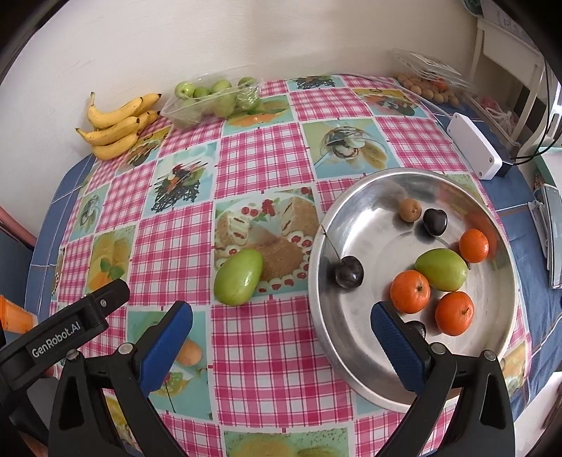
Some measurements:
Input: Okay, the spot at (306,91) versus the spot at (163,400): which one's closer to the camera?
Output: The spot at (163,400).
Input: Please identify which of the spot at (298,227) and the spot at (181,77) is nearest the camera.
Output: The spot at (298,227).
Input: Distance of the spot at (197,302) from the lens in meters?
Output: 0.202 m.
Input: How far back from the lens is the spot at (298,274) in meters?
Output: 0.199 m.
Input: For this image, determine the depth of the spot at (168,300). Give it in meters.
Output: 0.208 m.
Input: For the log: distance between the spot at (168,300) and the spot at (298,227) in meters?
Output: 0.162 m.
